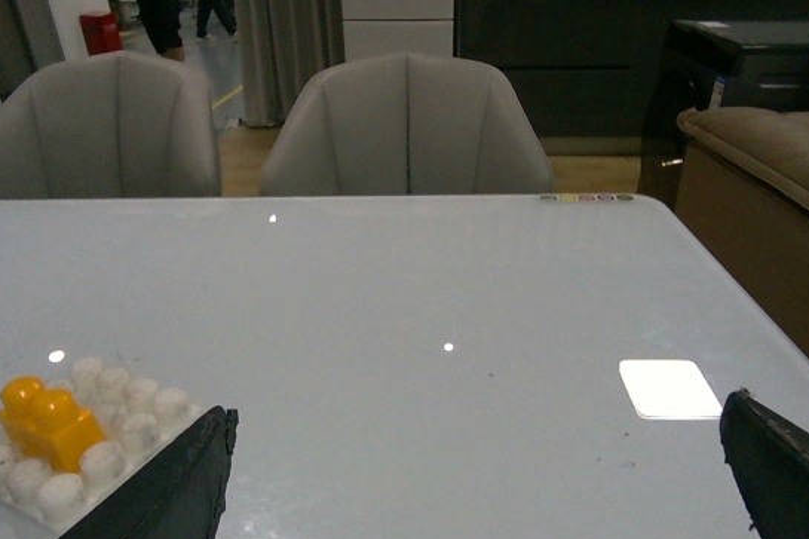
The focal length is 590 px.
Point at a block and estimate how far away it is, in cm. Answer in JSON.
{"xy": [48, 422], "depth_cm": 38.7}
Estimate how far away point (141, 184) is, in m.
1.08
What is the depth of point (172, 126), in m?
1.02
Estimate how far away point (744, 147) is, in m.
1.37
